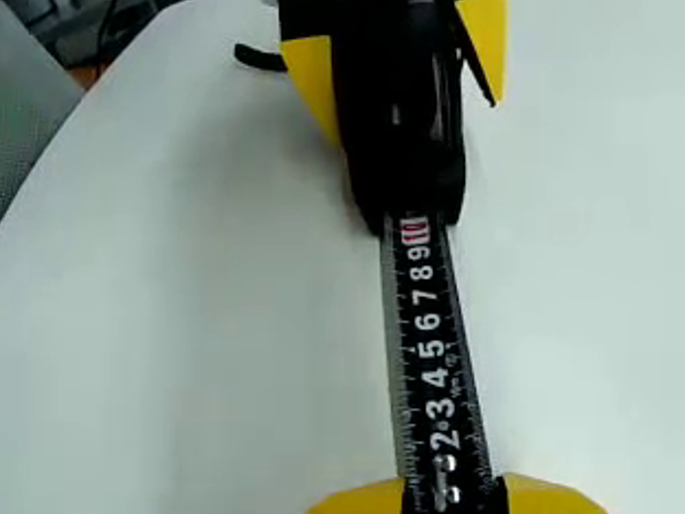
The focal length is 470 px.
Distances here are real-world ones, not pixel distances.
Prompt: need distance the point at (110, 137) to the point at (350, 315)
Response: 253 mm

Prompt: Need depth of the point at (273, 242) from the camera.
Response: 201 mm

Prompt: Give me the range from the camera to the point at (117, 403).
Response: 167 mm

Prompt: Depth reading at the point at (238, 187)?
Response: 231 mm

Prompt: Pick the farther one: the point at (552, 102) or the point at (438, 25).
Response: the point at (552, 102)

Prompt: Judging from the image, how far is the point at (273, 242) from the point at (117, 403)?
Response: 96 mm

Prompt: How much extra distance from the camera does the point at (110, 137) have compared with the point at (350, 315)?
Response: 141 mm

